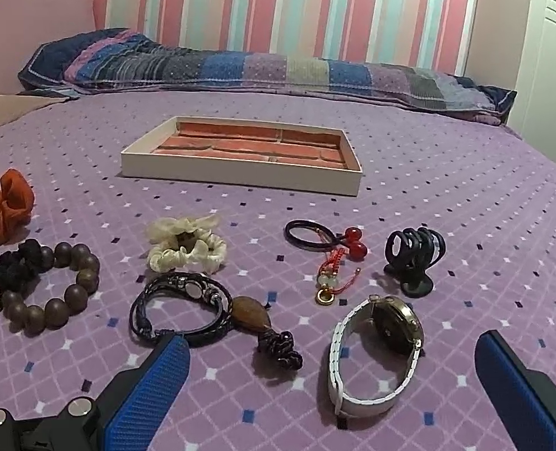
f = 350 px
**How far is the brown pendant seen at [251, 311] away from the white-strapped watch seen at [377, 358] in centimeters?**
8.9

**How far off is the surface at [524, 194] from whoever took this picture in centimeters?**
51.3

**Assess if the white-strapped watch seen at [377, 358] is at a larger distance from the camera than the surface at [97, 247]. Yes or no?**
no

